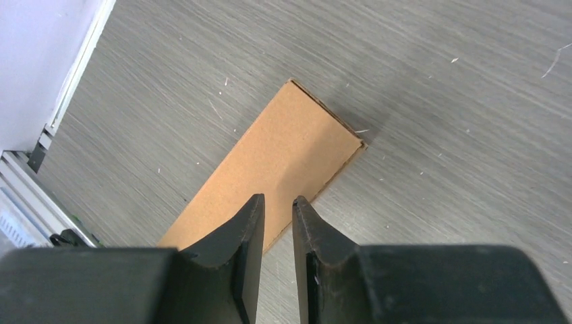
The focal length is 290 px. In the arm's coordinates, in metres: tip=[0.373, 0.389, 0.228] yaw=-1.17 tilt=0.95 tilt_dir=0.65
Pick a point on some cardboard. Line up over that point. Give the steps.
Cardboard: pixel (297, 148)
Where the gripper would land: (336, 187)
Offset right in the picture ≈ 0.004 m
Offset up in the picture ≈ 0.030 m
Picture right, in the arm's axes = (cos(yaw), sin(yaw)) = (cos(-1.17), sin(-1.17)) = (0.390, -0.921)
Picture up, in the arm's axes = (-sin(yaw), cos(yaw)) = (0.921, 0.390)
Move = offset right · picture right + offset up · picture up = 0.004 · (0.390, -0.921) + 0.030 · (0.921, 0.390) = (0.029, 0.008) m
New position = tip + move = (0.373, 0.389) + (0.029, 0.008) = (0.402, 0.397) m
Length of the move = √(0.029² + 0.008²) = 0.030 m
Lined up already (within 0.02 m)? 0.030 ≥ 0.02, so no
